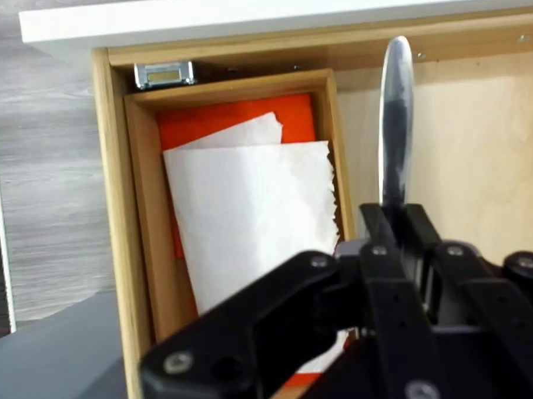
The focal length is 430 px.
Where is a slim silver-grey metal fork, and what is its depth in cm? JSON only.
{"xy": [397, 119], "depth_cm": 16.0}
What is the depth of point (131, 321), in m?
0.30
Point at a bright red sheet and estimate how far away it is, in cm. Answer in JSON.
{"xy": [290, 117], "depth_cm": 35.9}
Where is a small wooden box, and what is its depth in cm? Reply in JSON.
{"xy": [231, 85], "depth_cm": 31.8}
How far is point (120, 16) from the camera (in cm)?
27.0
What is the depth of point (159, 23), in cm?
27.1
